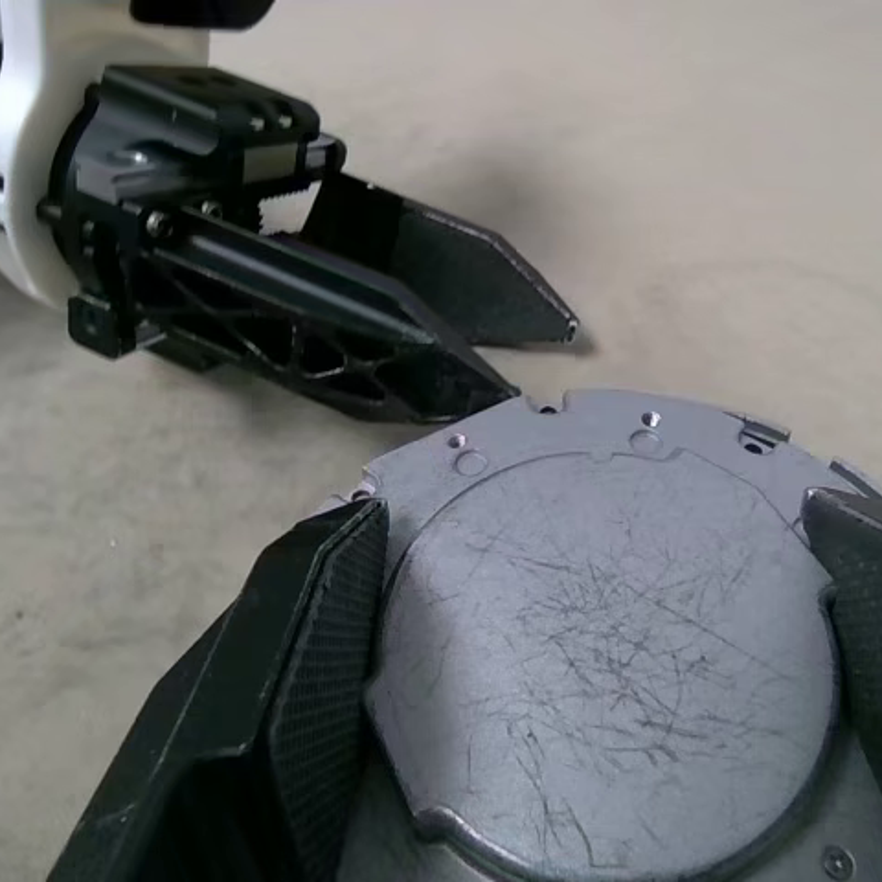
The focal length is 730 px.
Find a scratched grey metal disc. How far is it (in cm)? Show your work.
Location: (603, 693)
Edges: (383, 636), (831, 640)
Span in the image = √((831 - 383)² + (640 - 636)²) = 448 px
Physical span ≈ 5.4 cm
Depth = focal length · physical span / span in the image = 730 · 5.4 / 448 = 8.8 cm
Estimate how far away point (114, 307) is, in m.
0.137
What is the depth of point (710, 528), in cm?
9.9
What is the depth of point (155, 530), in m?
0.145
